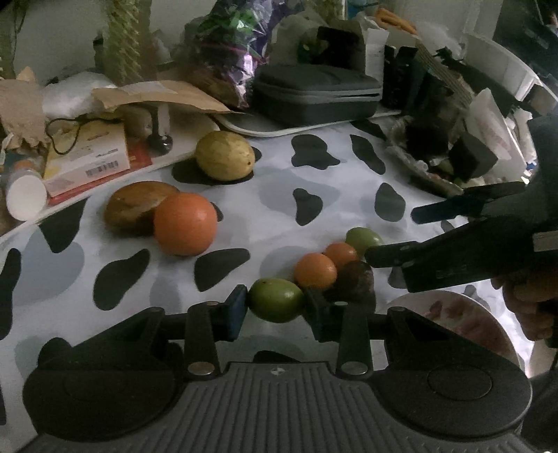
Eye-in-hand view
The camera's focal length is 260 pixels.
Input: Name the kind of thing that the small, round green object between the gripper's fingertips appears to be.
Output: A piece of fruit
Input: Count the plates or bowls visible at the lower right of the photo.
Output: One
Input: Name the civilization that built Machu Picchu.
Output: The Inca
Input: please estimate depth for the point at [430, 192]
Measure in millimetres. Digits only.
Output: 314
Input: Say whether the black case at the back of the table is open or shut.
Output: The black case is shut.
